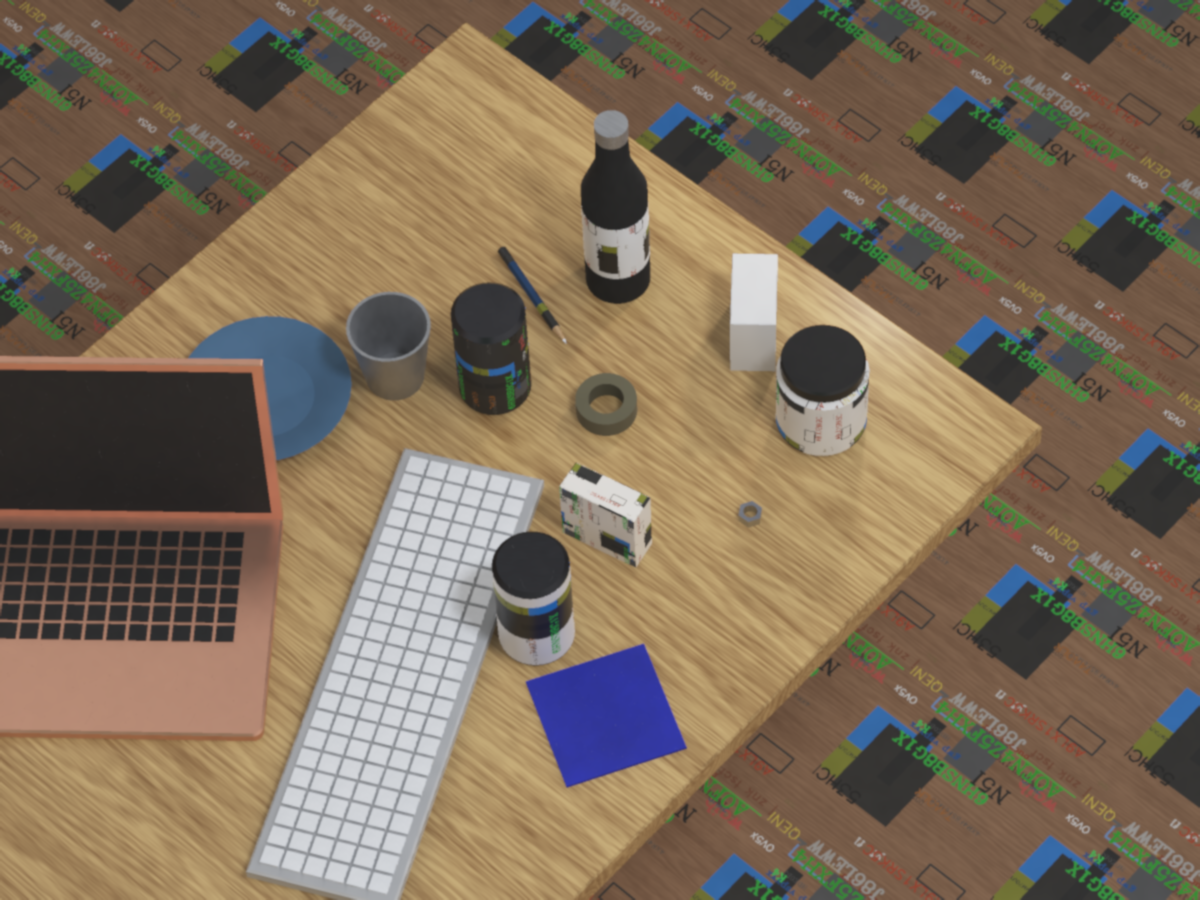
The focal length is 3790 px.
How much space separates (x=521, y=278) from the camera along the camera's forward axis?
3.478m

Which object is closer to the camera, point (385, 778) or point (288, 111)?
point (385, 778)

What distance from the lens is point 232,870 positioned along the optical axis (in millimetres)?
3171

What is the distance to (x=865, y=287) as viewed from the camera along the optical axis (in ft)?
14.574

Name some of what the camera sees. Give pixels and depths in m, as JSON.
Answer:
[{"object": "can", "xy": [533, 598], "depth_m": 3.167}, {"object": "cup", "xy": [390, 343], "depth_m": 3.433}]

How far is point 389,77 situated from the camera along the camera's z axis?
15.199ft

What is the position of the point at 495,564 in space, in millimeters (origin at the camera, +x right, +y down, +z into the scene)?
(-88, 96, 3182)

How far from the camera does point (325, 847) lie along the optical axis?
10.370 feet

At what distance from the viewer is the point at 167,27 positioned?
468.6 cm

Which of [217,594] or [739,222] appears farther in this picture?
[739,222]

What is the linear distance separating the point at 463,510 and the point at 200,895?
42.1cm

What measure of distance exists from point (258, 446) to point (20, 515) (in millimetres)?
241

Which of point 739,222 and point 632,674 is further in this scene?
point 739,222

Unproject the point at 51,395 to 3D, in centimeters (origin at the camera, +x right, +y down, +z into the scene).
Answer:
(-46.8, -4.7, 323.0)

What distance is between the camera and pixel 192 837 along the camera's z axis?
10.461 ft

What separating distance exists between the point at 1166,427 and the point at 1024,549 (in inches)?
9.22

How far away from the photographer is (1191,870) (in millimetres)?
4023

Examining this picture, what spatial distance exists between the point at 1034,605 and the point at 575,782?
1.126 m
